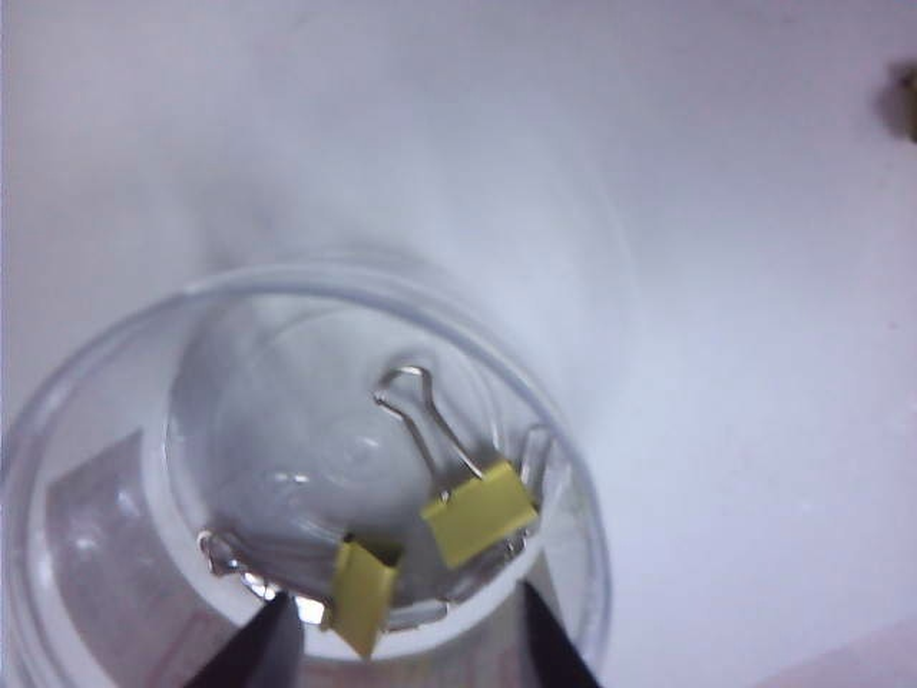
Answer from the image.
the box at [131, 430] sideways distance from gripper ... 73 mm left
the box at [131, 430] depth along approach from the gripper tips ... 62 mm
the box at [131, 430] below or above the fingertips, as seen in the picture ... above
